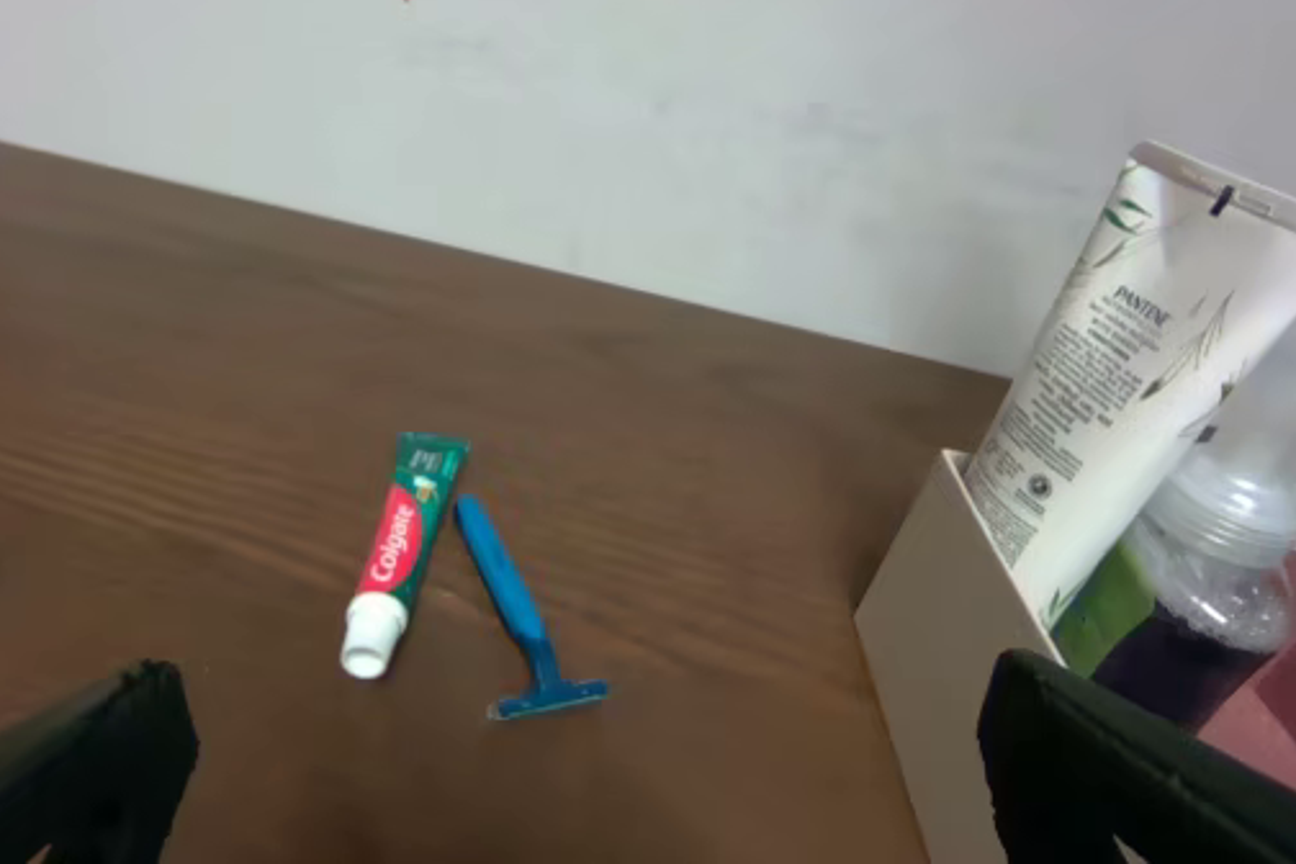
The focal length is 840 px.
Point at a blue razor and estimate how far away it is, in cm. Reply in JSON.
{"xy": [556, 693], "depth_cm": 29.3}
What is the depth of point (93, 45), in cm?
58.8
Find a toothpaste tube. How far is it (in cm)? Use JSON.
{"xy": [433, 453], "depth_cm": 38.8}
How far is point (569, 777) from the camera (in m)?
0.275
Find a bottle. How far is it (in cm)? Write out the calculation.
Location: (1173, 623)
Endpoints: (1160, 487), (1290, 584)
Apparent size = √((1290 − 1160)² + (584 − 487)²) = 162 px
True size ≈ 4.8 cm
Distance = focal length × true size / apparent size = 840 × 4.8 / 162 = 24.9 cm
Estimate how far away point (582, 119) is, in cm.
56.4
